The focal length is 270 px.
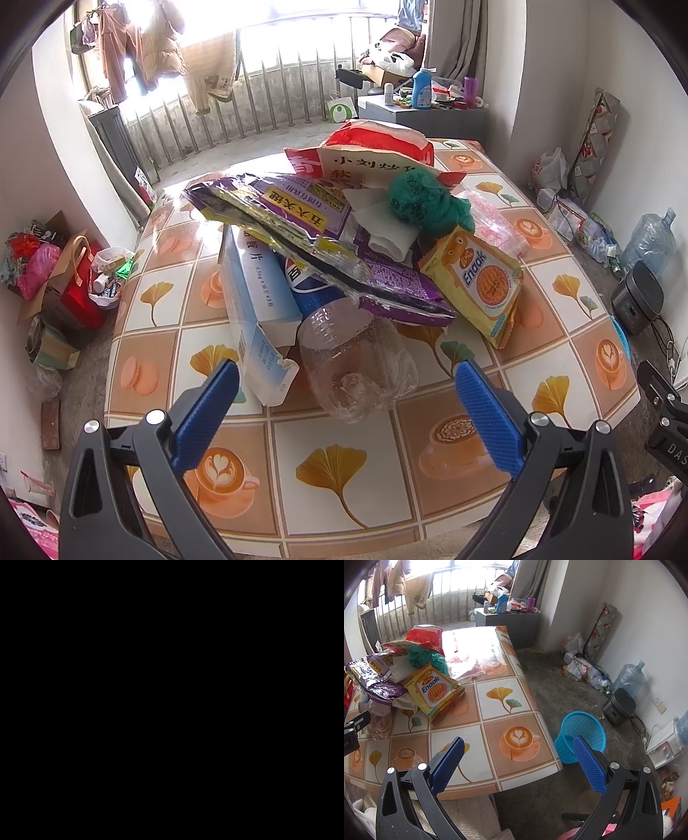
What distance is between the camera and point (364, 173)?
235 mm

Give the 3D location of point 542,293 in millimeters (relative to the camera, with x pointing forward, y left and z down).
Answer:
(225, -211, 4)

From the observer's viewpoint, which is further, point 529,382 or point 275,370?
point 529,382

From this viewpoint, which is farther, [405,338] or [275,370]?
[405,338]

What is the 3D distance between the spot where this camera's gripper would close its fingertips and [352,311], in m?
0.042

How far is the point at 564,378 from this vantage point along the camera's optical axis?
0.167 meters

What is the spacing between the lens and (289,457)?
0.160m

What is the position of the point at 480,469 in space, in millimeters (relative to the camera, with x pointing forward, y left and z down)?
(139, -98, 130)

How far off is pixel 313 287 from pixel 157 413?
12.6cm

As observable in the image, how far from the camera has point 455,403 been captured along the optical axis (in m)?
0.175

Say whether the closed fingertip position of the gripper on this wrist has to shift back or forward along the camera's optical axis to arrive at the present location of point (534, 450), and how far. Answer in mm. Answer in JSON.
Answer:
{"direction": "back", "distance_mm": 83}

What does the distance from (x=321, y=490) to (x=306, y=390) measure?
7.9cm

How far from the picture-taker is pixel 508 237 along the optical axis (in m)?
0.265

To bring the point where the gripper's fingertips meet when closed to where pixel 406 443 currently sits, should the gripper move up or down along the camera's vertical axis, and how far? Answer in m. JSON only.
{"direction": "down", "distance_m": 0.074}

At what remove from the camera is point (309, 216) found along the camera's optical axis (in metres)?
0.191

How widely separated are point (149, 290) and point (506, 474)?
411 mm

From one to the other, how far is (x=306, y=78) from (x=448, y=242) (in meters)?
2.203

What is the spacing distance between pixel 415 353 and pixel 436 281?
2.41 inches

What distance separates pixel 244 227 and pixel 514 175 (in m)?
1.512

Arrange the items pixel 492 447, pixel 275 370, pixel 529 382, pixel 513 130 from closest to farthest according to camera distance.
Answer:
pixel 492 447
pixel 275 370
pixel 529 382
pixel 513 130

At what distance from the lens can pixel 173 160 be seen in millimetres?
1784

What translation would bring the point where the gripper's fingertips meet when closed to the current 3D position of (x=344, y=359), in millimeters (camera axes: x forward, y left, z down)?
(19, 0, 5)

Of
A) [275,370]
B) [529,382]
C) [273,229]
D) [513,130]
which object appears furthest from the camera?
[513,130]

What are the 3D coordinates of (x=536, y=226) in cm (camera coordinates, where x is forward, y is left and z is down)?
(28.6, -26.5, -8.7)

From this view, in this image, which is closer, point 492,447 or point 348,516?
point 492,447

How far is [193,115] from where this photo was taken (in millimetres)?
1555

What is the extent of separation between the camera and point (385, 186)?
0.789 feet
